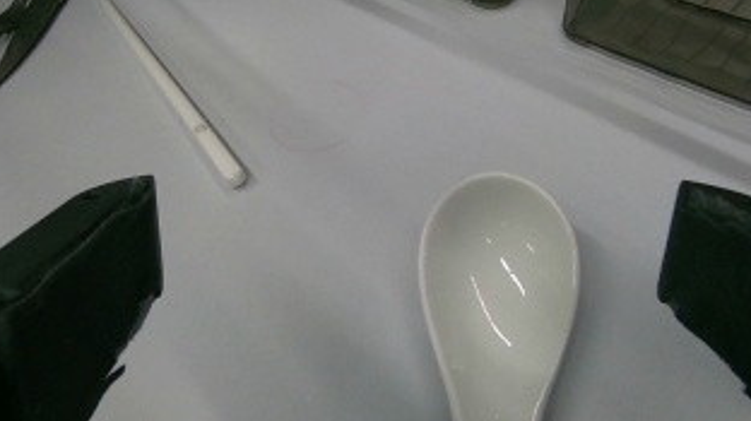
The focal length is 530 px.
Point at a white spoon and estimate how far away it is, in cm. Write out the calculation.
Location: (499, 287)
Edges: (422, 307), (576, 307)
Apparent span = 576 − 422 = 154 px
Real span ≈ 4.0 cm
Depth = focal length × real span / apparent span = 530 × 4.0 / 154 = 13.8 cm
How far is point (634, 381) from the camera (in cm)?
13.1
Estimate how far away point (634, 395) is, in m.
0.129
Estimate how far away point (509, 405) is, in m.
0.132
